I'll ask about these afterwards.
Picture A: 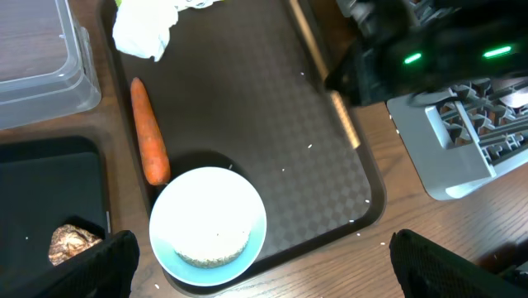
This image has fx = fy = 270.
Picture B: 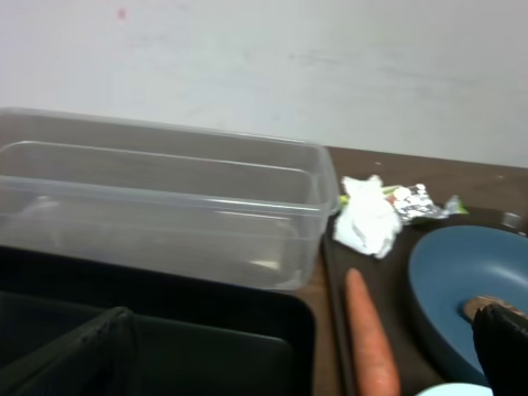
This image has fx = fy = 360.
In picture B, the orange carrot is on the right.
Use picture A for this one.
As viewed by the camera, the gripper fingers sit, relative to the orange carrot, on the right.
